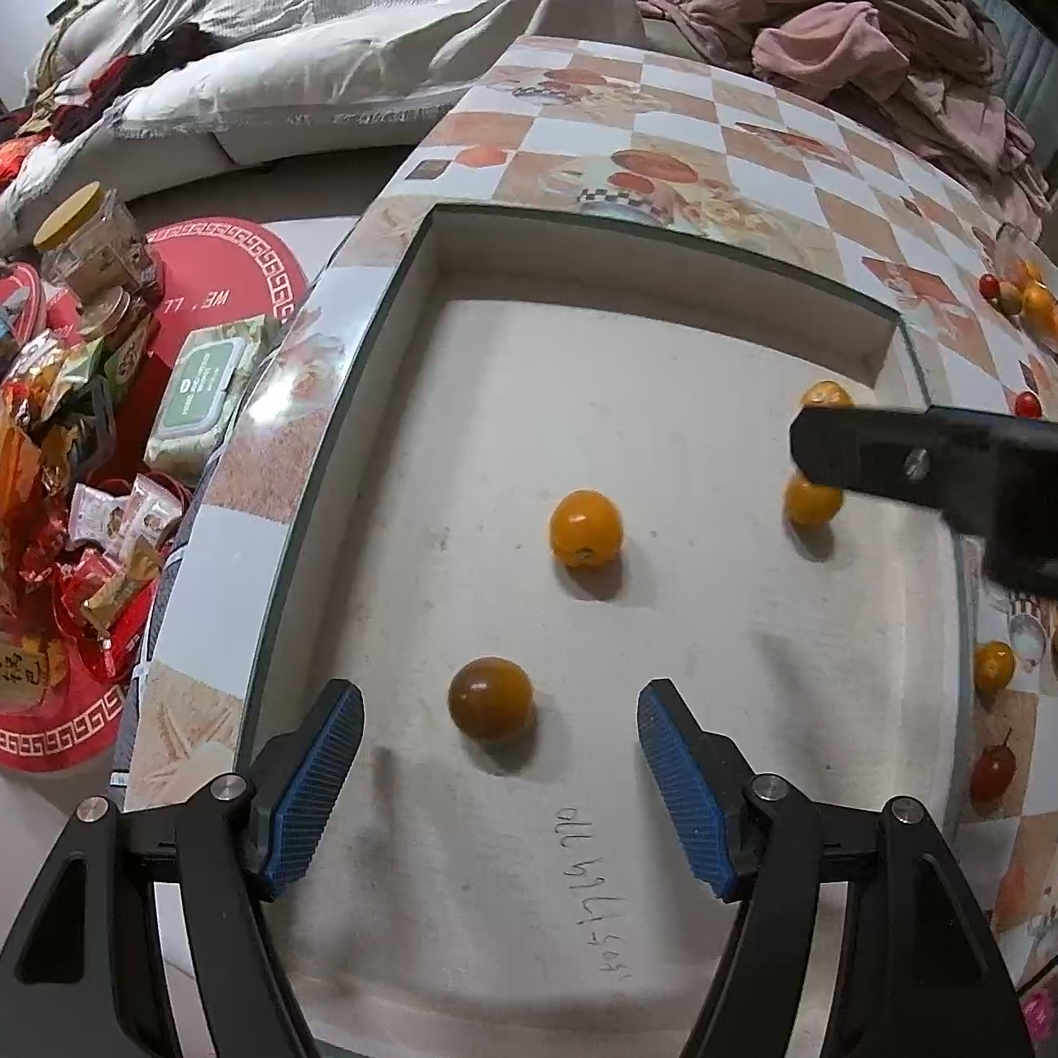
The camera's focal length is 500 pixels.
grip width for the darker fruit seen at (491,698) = 2.2 centimeters
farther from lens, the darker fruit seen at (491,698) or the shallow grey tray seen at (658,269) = The shallow grey tray
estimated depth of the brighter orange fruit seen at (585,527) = 13.7 centimeters
